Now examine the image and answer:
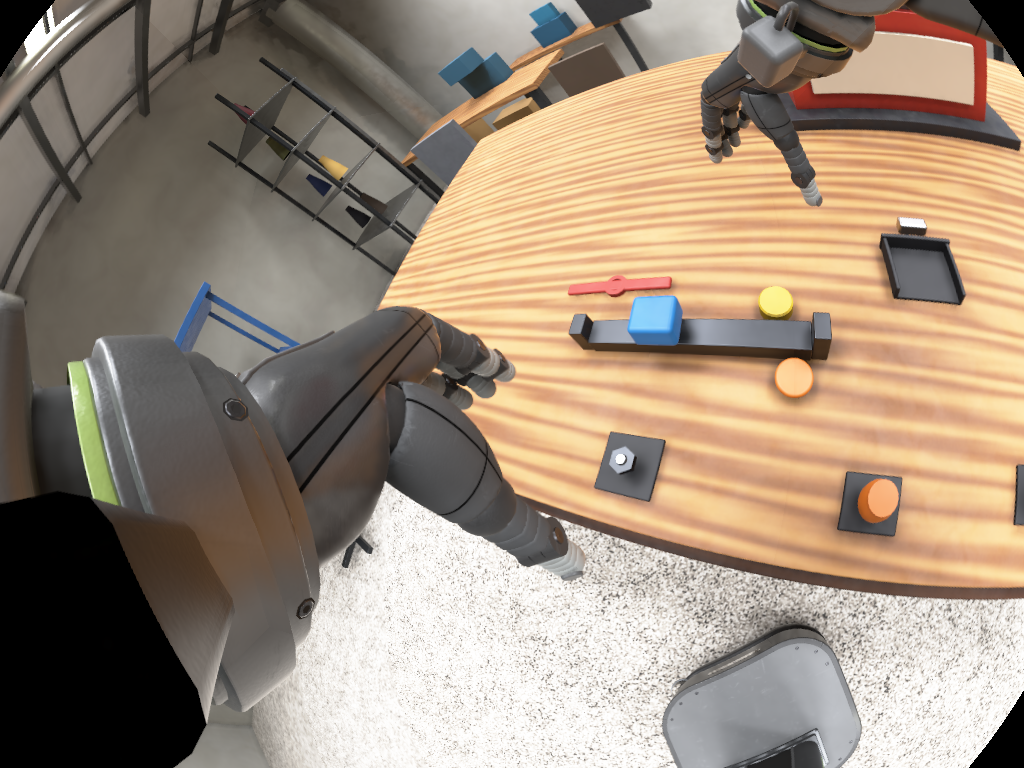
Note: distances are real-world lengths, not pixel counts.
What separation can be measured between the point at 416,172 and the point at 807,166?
3142mm

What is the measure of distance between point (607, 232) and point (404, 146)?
149.54 inches

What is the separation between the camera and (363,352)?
7.5cm

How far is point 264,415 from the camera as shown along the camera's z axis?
1.80 inches

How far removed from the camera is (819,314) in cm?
26.2

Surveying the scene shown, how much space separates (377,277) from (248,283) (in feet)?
4.172

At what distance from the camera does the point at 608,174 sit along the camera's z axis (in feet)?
2.080

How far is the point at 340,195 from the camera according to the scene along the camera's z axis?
9.275 feet

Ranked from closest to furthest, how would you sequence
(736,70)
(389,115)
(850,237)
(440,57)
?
1. (736,70)
2. (850,237)
3. (440,57)
4. (389,115)

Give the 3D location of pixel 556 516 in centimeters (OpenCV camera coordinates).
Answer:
(6.1, 18.1, 46.5)

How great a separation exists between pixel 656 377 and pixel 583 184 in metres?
0.490

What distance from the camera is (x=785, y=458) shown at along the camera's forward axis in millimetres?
277

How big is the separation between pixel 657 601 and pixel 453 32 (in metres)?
4.481

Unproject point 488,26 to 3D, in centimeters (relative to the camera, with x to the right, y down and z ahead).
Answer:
(-22.2, -337.0, 218.7)

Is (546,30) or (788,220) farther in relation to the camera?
(546,30)

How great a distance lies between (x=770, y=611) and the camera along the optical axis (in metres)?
0.679

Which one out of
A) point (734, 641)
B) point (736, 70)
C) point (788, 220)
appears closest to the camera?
point (736, 70)

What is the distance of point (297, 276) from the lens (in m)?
2.657

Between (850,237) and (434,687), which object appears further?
(434,687)

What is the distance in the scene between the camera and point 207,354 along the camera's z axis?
84.01 inches

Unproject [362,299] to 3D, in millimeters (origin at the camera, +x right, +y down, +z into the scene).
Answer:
(-1422, -804, 3157)

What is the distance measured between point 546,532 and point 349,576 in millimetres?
2321
